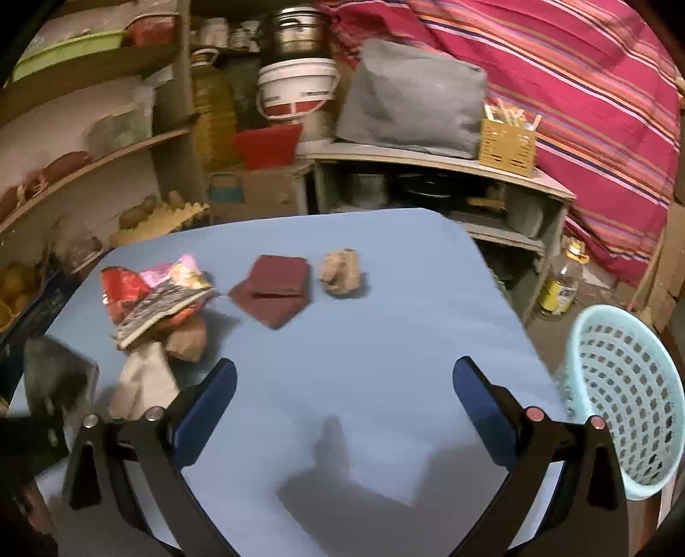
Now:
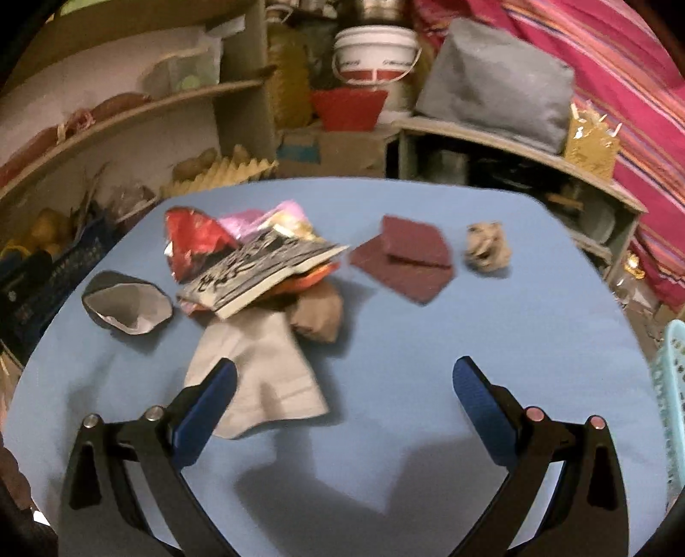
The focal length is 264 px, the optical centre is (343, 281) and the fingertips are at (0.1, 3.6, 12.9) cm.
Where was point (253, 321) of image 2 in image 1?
[144, 350]
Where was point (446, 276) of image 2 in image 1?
[300, 302]
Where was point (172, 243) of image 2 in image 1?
[107, 295]
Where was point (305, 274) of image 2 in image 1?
[174, 314]
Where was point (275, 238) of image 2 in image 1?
[164, 289]
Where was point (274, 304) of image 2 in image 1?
[158, 337]
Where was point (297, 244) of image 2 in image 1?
[176, 292]
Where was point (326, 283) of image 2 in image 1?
[193, 319]
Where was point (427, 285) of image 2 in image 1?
[281, 313]
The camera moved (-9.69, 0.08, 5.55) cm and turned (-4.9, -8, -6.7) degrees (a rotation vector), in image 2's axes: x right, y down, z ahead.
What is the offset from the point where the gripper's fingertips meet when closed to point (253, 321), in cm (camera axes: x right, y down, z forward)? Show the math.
Match in image 1: (144, 350)
Lens distortion: too large to triangulate
Estimated depth ≈ 14.0 cm
Right of the camera ≈ -5.0 cm
Down from the camera ≈ 2.2 cm
Offset = (right, down, depth) − fingertips = (-5.0, 2.2, 14.0) − (0.1, 3.6, 12.9) = (-5.1, -1.4, 1.1) cm
If I closed now, would that point be between the fingertips? no
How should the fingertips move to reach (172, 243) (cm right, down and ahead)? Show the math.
Match in image 1: (107, 295)
Lens distortion: too large to triangulate
Estimated depth ≈ 21.2 cm
Right of the camera ≈ -16.4 cm
Down from the camera ≈ -3.6 cm
Offset = (right, down, depth) − fingertips = (-16.4, -3.6, 21.2) − (0.1, 3.6, 12.9) = (-16.5, -7.2, 8.3) cm
If I closed now, would that point be between the fingertips? no
